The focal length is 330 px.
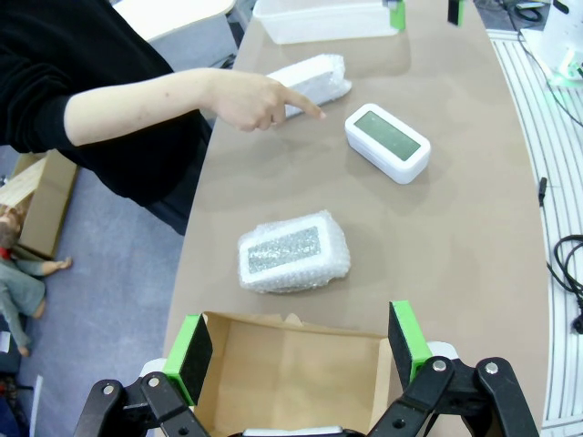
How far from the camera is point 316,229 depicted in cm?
43.4

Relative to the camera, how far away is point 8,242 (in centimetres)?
168.9

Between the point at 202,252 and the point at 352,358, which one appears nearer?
the point at 352,358

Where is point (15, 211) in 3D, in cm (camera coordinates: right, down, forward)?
(-201.9, -8.9, 176.8)

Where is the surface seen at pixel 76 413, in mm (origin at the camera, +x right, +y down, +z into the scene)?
(-1408, 1219, 1534)

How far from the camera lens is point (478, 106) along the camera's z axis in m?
0.509

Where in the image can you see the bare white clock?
(387,142)

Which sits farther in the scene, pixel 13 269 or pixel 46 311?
pixel 46 311

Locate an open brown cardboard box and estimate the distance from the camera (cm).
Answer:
(301,383), 42.7 cm

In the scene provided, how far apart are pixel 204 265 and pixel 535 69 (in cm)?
93.8

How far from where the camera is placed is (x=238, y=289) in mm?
508

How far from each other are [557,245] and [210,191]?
67.5 centimetres

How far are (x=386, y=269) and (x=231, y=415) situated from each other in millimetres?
316

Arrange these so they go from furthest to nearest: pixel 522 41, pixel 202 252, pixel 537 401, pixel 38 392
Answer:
1. pixel 38 392
2. pixel 522 41
3. pixel 202 252
4. pixel 537 401

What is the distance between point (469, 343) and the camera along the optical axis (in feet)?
1.268

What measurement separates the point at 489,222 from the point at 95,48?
729 mm

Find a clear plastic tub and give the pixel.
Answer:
(323, 20)

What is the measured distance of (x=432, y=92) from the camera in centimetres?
54.6

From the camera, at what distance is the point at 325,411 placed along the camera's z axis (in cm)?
40.3

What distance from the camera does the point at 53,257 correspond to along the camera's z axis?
205.1 cm
